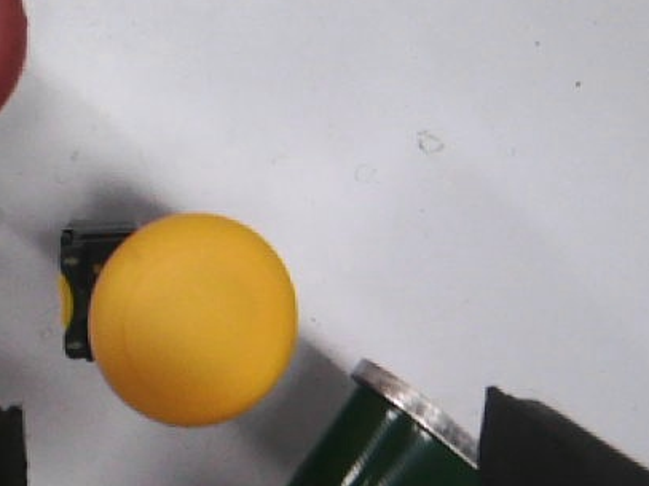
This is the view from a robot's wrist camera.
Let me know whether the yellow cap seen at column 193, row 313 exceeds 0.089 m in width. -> No.
